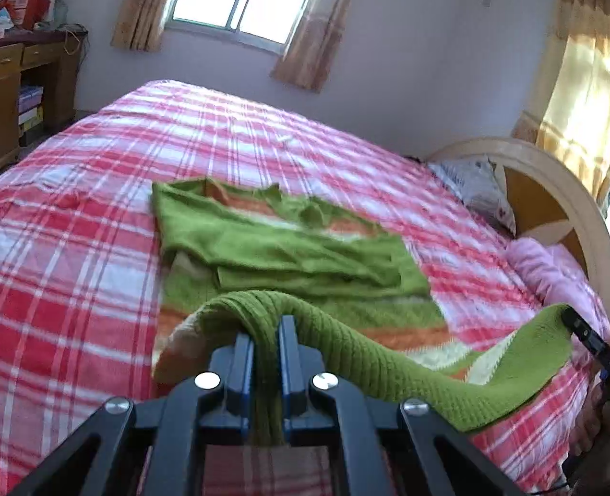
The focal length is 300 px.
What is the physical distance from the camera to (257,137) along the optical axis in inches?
31.86

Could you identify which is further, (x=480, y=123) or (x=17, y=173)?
(x=480, y=123)

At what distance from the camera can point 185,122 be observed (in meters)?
0.693

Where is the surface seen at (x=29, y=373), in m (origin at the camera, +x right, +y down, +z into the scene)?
(-0.213, 0.102, 0.138)

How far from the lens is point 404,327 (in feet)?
1.239

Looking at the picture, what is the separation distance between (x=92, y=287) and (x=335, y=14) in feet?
7.524

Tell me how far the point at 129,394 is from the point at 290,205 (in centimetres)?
40.5

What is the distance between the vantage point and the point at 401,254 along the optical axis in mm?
531

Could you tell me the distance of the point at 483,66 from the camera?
1.672 metres

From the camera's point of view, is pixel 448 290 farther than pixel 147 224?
Yes

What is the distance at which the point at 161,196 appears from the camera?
360 mm

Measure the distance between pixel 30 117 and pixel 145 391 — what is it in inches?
80.77

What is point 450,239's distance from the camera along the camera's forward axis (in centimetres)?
78.9

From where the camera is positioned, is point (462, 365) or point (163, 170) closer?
point (462, 365)

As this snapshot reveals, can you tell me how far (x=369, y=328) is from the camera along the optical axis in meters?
0.349

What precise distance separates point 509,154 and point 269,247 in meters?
1.780

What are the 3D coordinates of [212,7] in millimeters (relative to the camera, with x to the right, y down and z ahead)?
(-614, -1804, 1567)

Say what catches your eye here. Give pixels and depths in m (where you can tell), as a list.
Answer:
- knitted sweater [289,254]: 0.378 m
- pink blanket [558,268]
- wooden desk [1,80]
- curved headboard [563,191]
- red plaid bed [35,258]: 0.204 m
- pillow [476,191]: 1.316 m
